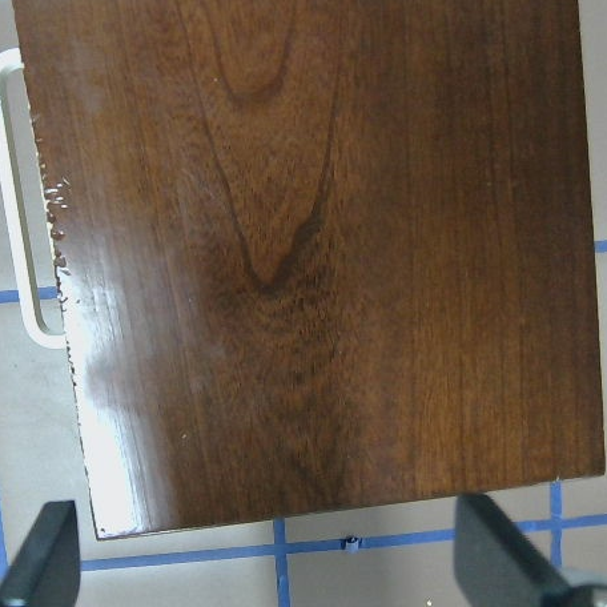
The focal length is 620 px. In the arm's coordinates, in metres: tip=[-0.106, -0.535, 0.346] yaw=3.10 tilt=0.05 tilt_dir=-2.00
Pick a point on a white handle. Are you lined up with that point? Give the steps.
White handle: at (4, 64)
Where the gripper would land: (235, 386)
Offset right in the image ≈ -0.121 m
Offset up in the image ≈ 0.173 m
Image right, in the arm's axes = (cos(yaw), sin(yaw)) = (cos(3.10), sin(3.10)) = (-0.999, 0.042)
Image up, in the arm's axes = (-sin(yaw), cos(yaw)) = (-0.042, -0.999)
Move = offset right * image right + offset up * image up = -0.121 * (-0.999, 0.042) + 0.173 * (-0.042, -0.999) = (0.114, -0.178) m
Target = tip + move = (-0.106, -0.535) + (0.114, -0.178) = (0.008, -0.713) m
Distance to move = sqrt(0.114^2 + (-0.178)^2) = 0.211 m
Lined up (within 0.02 m)? 0.211 >= 0.02, so no
